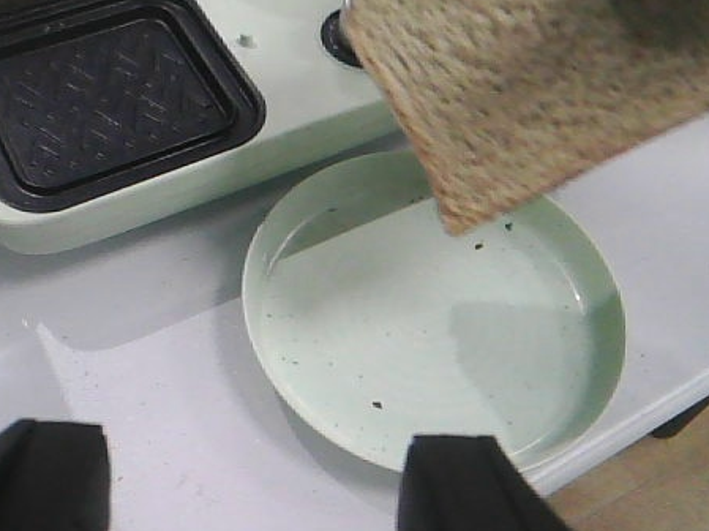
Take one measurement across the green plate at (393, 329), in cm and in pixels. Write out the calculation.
True span ≈ 18.3 cm
Opposite edges: (248, 257), (615, 385)
Span in the image = √((615 − 248)² + (385 − 257)²) = 389 px
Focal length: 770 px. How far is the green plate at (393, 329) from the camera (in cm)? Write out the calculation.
Depth = focal length × true span ÷ span in the image = 770 × 18.3 ÷ 389 = 36.2 cm
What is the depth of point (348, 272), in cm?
40.3
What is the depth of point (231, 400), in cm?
36.7
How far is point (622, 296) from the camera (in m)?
0.408
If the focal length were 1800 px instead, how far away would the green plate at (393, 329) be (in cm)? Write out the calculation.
Depth = focal length × true span ÷ span in the image = 1800 × 18.3 ÷ 389 = 84.7 cm
